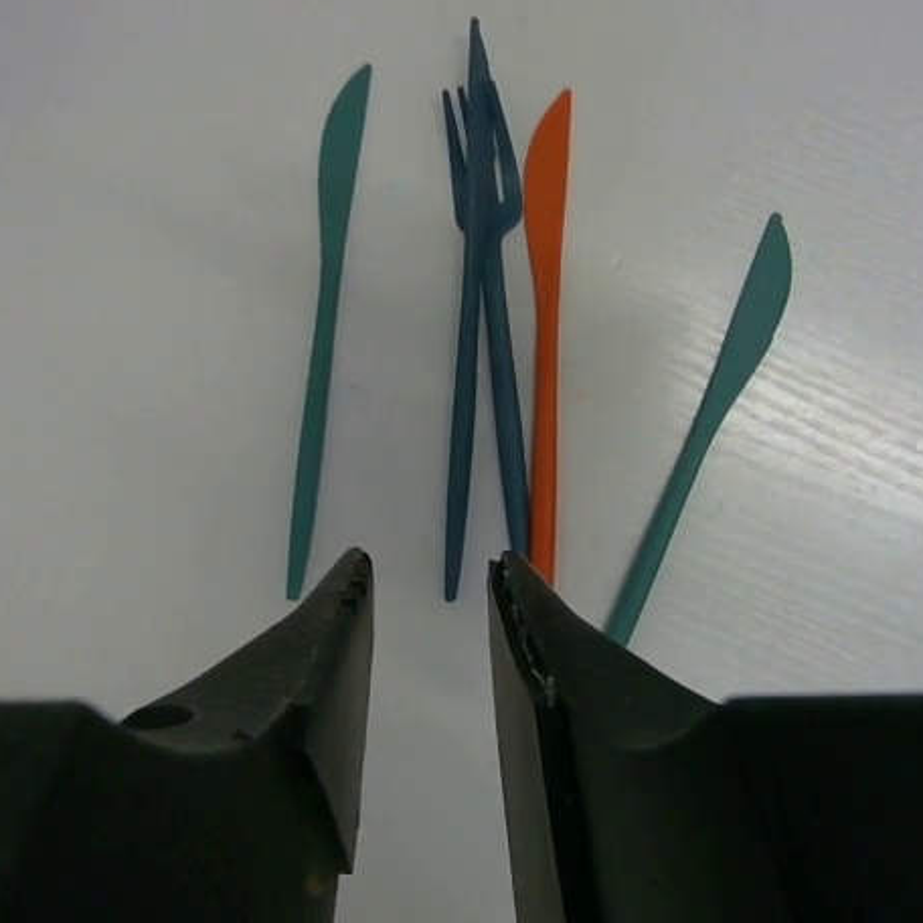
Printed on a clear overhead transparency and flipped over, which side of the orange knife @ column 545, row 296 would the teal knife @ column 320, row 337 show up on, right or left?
Right.
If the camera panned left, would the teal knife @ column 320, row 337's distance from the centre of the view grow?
No.
